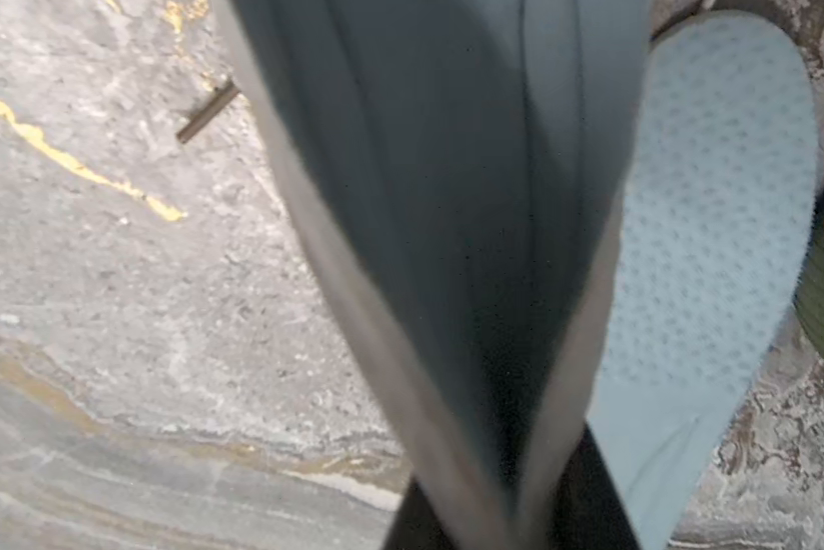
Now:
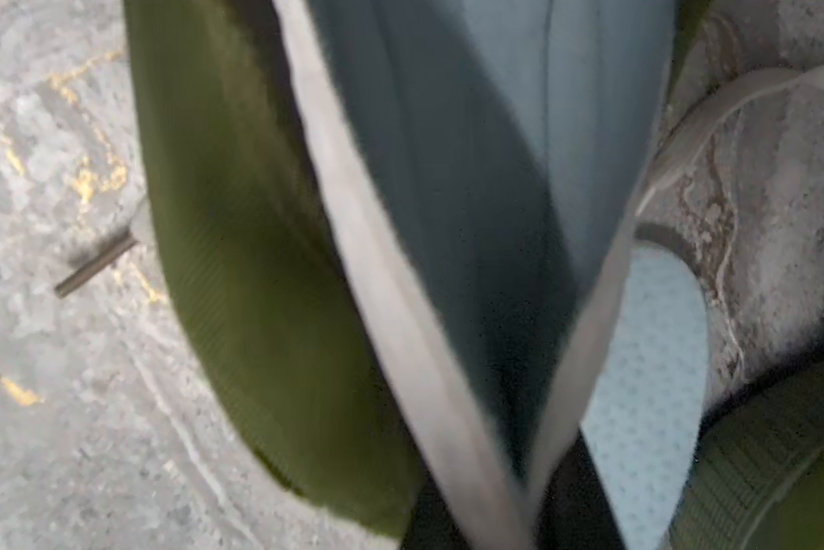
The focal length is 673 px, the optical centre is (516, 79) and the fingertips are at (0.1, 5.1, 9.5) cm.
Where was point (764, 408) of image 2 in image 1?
out of view
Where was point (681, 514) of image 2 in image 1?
[802, 285]
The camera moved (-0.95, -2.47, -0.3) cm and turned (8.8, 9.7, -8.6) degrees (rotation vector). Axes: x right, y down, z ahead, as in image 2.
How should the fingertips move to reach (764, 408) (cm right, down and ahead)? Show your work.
Match in image 1: out of view, so can't triangulate
Estimated depth ≈ 21.1 cm
Right of the camera ≈ 7.8 cm
Down from the camera ≈ 9.6 cm
From the fingertips = (right, down, depth) − fingertips = (7.8, 9.6, 21.1) − (0.1, 5.1, 9.5) = (7.7, 4.5, 11.6) cm
Between the fingers? no
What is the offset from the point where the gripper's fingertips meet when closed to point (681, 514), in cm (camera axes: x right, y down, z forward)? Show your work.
Match in image 1: (802, 285)
Lens distortion: small, but non-square pixels can throw off triangulation
Estimated depth ≈ 20.9 cm
Right of the camera ≈ 5.2 cm
Down from the camera ≈ 12.6 cm
From the fingertips = (right, down, depth) − fingertips = (5.2, 12.6, 20.9) − (0.1, 5.1, 9.5) = (5.1, 7.5, 11.4) cm
Between the fingers? no
